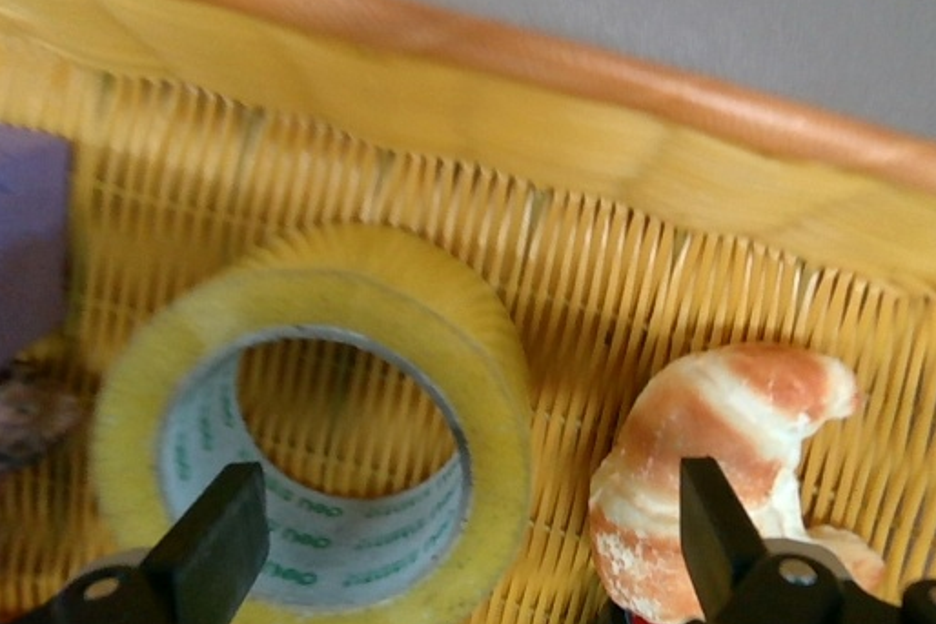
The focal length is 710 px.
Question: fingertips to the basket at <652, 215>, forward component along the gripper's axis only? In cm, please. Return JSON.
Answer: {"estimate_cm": 4.8}

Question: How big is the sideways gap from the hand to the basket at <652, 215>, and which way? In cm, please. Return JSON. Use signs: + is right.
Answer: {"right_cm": 4.9}

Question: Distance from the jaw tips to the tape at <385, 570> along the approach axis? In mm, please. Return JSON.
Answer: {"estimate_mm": 25}

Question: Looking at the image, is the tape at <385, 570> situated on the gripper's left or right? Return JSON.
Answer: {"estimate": "left"}

